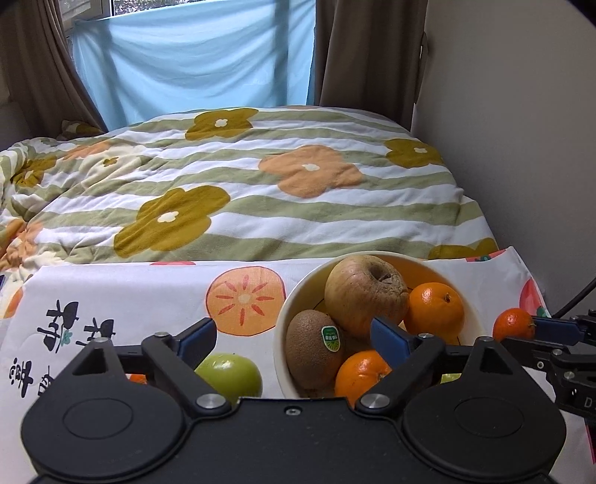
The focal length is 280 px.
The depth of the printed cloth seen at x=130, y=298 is 27 centimeters.
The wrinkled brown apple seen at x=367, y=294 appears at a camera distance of 20 centimeters.
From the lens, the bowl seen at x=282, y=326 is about 22 centimeters away.
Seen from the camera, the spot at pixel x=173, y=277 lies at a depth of 29 centimeters.
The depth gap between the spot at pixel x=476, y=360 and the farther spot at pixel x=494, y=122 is 60 centimeters.
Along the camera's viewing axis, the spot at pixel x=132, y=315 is 25 centimeters out.
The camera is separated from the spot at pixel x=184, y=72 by 110 centimeters.
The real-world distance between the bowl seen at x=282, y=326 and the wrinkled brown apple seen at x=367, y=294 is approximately 7 centimeters.
